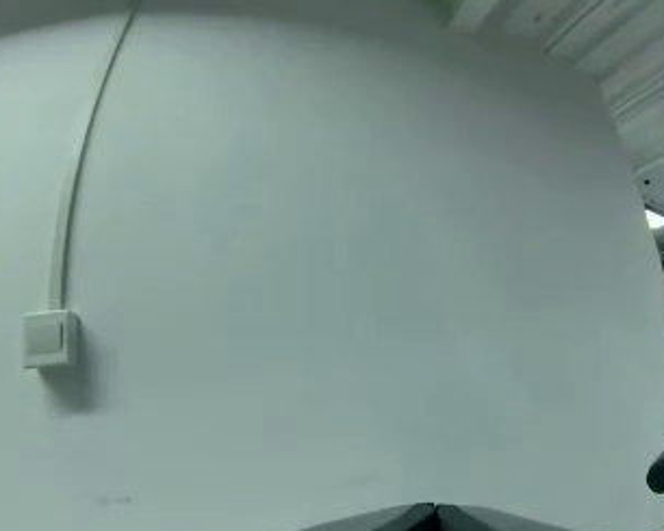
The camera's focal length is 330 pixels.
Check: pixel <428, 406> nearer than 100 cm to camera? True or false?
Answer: True
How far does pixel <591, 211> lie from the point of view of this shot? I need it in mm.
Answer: 961 mm
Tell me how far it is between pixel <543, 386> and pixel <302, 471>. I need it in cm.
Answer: 61.4 cm
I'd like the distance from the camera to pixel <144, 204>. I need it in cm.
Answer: 63.6 cm
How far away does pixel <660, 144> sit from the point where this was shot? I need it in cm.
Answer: 170.4 cm
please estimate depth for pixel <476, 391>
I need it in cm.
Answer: 62.6 cm
